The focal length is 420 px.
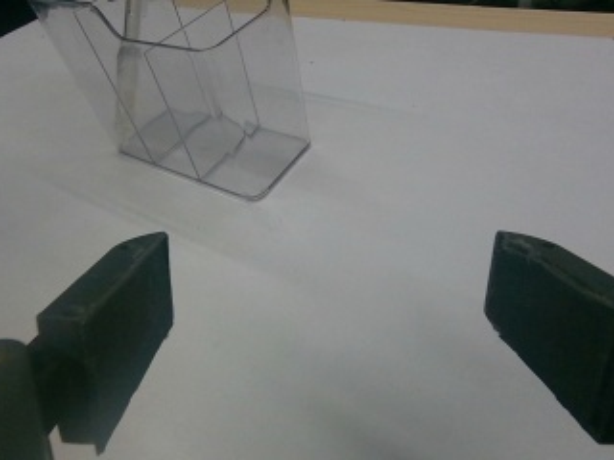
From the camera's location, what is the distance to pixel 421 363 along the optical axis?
15.6cm

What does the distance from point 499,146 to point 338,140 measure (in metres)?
0.089

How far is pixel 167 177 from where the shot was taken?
0.253m

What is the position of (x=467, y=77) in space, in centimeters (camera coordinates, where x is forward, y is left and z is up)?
(27.8, -10.5, 10.1)

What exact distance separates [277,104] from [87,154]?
6.18 inches

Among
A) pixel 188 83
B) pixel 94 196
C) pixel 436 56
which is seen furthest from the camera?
pixel 436 56

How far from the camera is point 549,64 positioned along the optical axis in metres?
0.275

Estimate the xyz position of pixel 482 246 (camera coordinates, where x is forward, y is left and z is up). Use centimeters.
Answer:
(18.7, -7.7, -0.7)

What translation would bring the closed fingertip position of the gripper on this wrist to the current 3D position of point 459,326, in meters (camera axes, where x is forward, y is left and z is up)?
(0.051, -0.054, -0.031)

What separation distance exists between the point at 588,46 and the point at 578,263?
0.903 ft

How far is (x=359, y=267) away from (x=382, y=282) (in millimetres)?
13

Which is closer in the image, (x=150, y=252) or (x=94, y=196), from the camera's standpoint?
(x=150, y=252)

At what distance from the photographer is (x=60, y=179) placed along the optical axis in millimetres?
270

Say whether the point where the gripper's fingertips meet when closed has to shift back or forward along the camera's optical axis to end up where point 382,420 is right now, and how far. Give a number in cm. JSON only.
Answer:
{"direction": "forward", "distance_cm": 3.2}

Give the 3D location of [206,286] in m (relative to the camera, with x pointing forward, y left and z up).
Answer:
(0.193, 0.047, -0.026)

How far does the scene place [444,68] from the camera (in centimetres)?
29.1

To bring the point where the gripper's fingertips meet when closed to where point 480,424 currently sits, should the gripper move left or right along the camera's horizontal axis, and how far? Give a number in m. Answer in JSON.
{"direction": "right", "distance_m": 0.053}

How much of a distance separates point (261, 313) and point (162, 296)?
0.310 ft

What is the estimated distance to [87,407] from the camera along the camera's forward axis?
0.064m

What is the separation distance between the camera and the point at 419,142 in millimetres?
240

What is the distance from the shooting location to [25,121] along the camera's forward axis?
334mm

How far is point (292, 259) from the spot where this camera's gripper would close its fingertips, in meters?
0.085

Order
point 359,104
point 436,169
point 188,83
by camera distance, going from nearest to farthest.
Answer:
point 188,83
point 436,169
point 359,104

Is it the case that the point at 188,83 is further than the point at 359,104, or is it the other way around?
the point at 359,104

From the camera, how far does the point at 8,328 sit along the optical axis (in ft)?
0.625

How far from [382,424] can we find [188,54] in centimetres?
15.7

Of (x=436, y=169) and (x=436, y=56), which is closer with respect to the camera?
(x=436, y=169)
